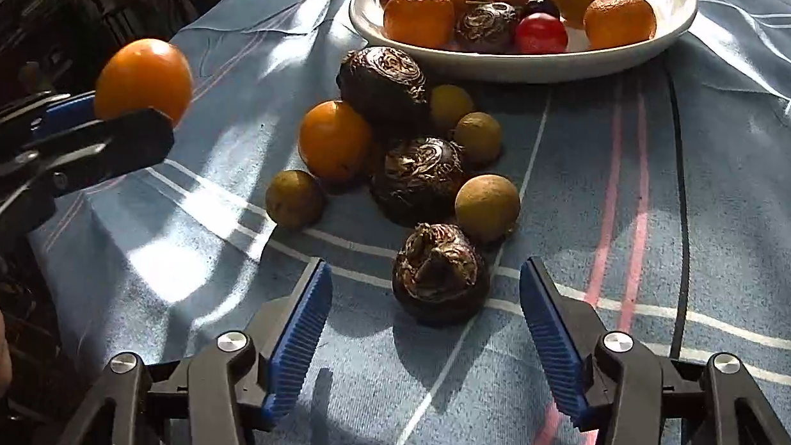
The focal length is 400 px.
the dark wrinkled fruit span across	4.2cm
the dark wrinkled fruit camera range	17.3cm
